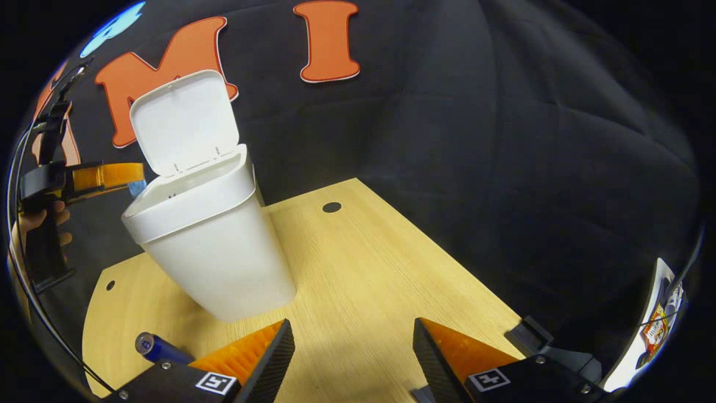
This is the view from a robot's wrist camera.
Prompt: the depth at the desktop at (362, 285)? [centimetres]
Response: The camera is 38.3 centimeters from the desktop at (362, 285).

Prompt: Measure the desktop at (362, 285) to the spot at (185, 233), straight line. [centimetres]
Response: roughly 29.5 centimeters

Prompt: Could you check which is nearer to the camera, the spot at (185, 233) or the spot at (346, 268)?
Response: The spot at (185, 233) is closest.

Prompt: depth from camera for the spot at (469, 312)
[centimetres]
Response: Approximately 29.4 centimeters.

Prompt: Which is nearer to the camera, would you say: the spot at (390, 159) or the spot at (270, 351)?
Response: Should be the spot at (270, 351).

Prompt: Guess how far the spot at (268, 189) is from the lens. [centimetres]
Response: Somewhere near 64.4 centimeters.

